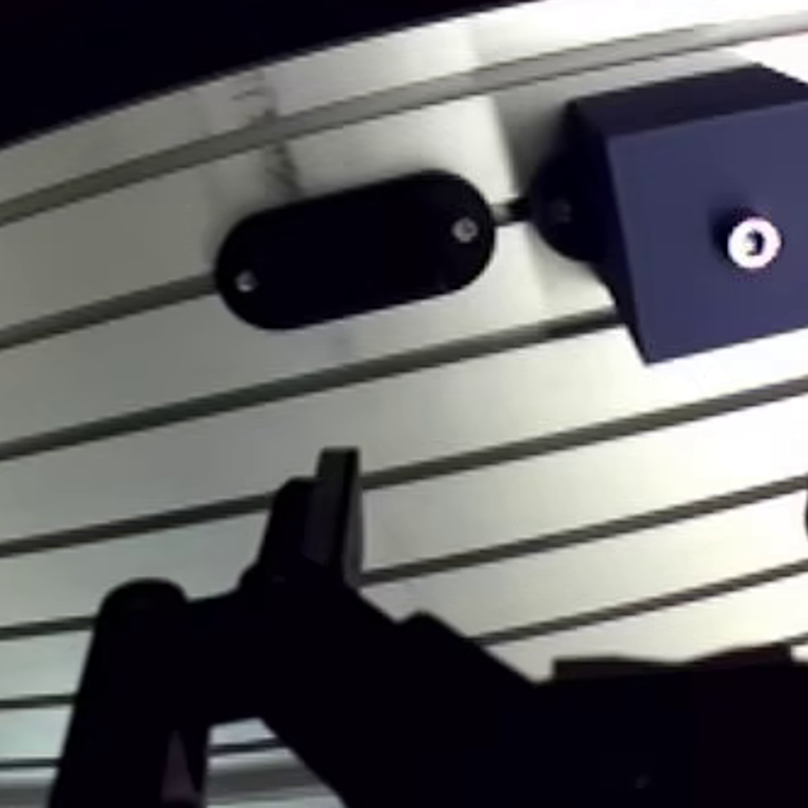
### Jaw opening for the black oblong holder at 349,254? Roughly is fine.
~4 cm

